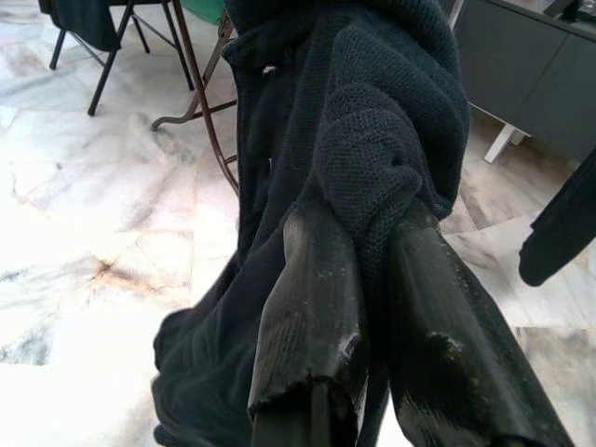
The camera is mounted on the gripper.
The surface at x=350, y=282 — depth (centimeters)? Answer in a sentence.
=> The surface at x=350, y=282 appears at a camera distance of 5.8 cm.
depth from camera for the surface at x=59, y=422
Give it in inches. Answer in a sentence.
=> In this image, the depth of the surface at x=59, y=422 is roughly 28.0 in.
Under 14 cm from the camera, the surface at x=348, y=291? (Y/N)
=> Y.
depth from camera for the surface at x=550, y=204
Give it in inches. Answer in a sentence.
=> The surface at x=550, y=204 has a depth from the camera of 34.9 in.
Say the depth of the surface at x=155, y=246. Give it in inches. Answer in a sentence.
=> From the lens, the surface at x=155, y=246 is about 39.5 in away.
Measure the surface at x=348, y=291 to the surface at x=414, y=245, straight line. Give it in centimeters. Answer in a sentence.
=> In the real scene, the surface at x=348, y=291 and the surface at x=414, y=245 are separated by 1.6 cm, point to point.
